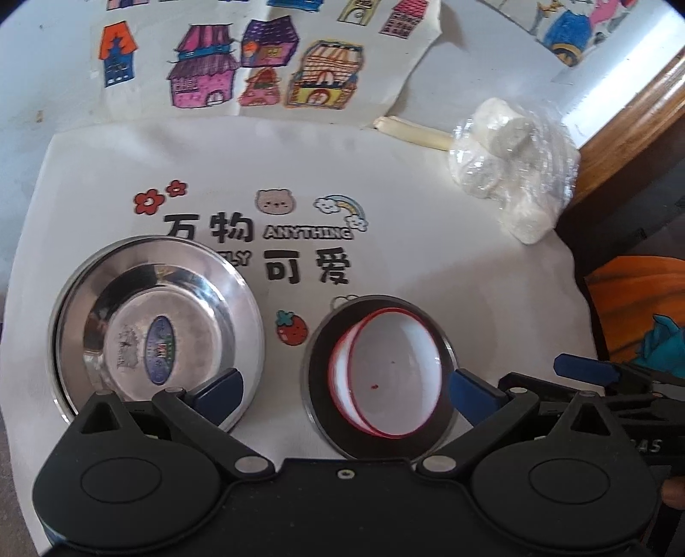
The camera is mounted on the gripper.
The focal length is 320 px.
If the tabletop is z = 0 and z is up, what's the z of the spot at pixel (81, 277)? approximately 3.3 cm
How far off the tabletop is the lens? approximately 24.9 cm
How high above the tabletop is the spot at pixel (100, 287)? approximately 2.5 cm
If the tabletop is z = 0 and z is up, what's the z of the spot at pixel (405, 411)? approximately 3.8 cm
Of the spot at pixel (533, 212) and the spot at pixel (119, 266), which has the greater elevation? the spot at pixel (533, 212)
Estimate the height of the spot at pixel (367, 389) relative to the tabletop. approximately 3.2 cm
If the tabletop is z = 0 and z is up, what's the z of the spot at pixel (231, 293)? approximately 2.9 cm
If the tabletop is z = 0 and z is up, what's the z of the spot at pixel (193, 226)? approximately 0.0 cm
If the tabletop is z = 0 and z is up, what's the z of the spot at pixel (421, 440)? approximately 4.9 cm
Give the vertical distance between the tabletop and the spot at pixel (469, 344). approximately 0.0 cm
